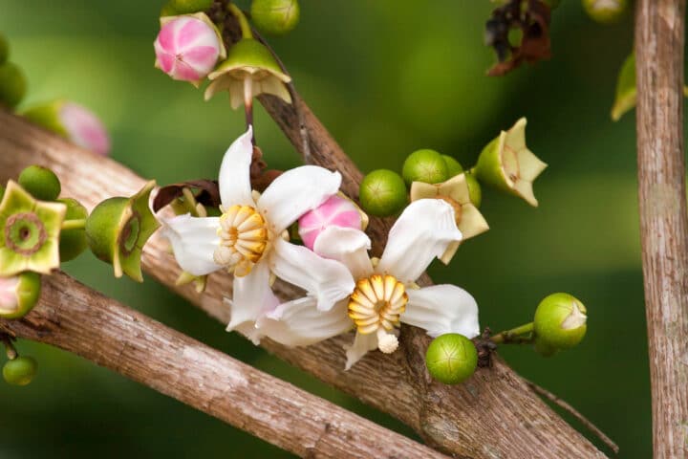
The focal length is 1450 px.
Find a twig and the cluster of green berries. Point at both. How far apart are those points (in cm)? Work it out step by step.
Twig: at (573, 414), depth ≈ 27.9 cm
Cluster of green berries: at (413, 169), depth ≈ 26.8 cm
Difference across the image ≈ 5.6 cm
Depth difference = 27.9 - 26.8 = 1.1 cm
Straight-line distance = sqrt(difference across the image^2 + depth difference^2) = sqrt(5.6^2 + 1.1^2) = 5.7 cm
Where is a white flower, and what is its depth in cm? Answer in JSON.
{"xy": [381, 287], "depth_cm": 25.9}
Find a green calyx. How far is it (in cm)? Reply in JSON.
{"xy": [122, 231], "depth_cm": 25.2}
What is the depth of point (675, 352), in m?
0.269
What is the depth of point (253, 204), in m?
0.263
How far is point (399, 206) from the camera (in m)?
0.266
